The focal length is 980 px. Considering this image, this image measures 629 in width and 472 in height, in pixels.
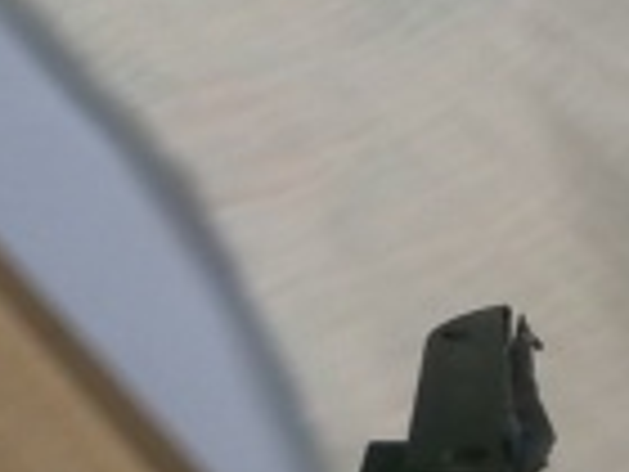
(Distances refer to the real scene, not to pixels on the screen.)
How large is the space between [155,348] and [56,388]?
0.025 metres

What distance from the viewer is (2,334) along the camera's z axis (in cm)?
20.8

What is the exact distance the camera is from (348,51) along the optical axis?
0.712 feet

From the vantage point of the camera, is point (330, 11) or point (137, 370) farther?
point (330, 11)

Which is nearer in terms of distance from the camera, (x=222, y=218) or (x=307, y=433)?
(x=307, y=433)

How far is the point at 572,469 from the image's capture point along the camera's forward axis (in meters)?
0.144

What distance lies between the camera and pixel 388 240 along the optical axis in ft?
0.598

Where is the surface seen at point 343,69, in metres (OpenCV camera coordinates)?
(0.007, -0.035, 0.214)

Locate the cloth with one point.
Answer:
[572,83]

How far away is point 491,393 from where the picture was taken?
0.085 meters

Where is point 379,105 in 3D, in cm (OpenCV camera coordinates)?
(1.4, -2.6, 20.5)

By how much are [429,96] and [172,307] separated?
6.6 cm

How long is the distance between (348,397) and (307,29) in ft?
0.312

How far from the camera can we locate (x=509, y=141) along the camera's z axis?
19.0 centimetres

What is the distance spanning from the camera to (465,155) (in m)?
0.190

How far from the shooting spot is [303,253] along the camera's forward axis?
186 mm

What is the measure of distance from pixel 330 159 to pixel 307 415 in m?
0.056
